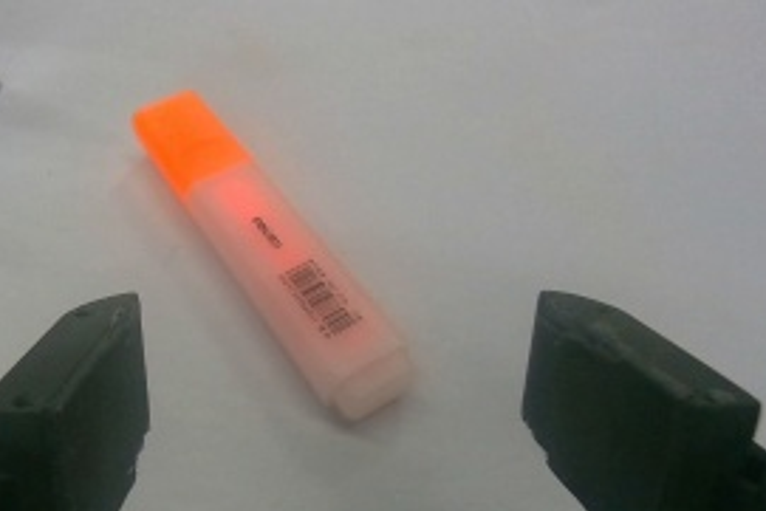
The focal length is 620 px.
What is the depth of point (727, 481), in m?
0.068
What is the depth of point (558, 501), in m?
0.138
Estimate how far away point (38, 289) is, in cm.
17.5
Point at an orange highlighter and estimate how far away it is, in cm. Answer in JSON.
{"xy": [275, 255], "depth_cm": 16.0}
